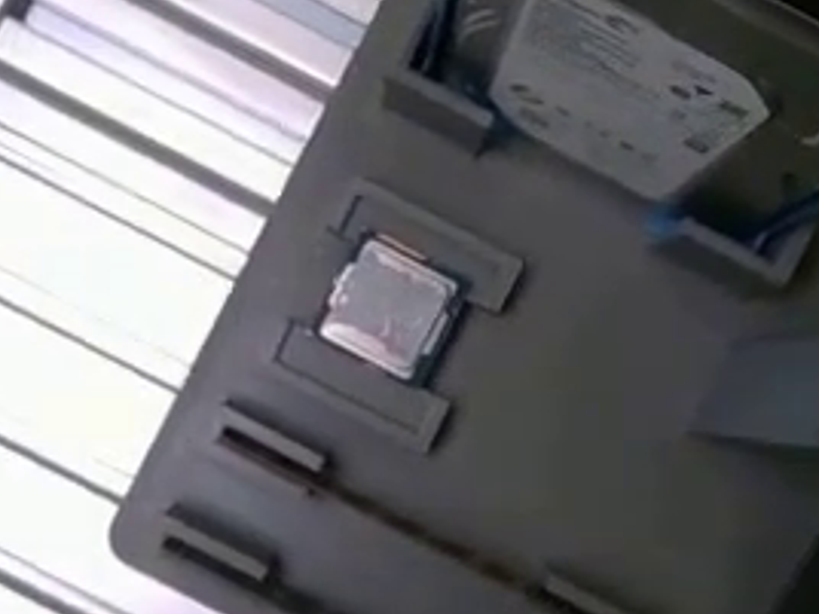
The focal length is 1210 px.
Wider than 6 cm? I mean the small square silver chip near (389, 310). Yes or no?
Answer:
no
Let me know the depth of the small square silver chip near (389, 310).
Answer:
around 35.5 cm
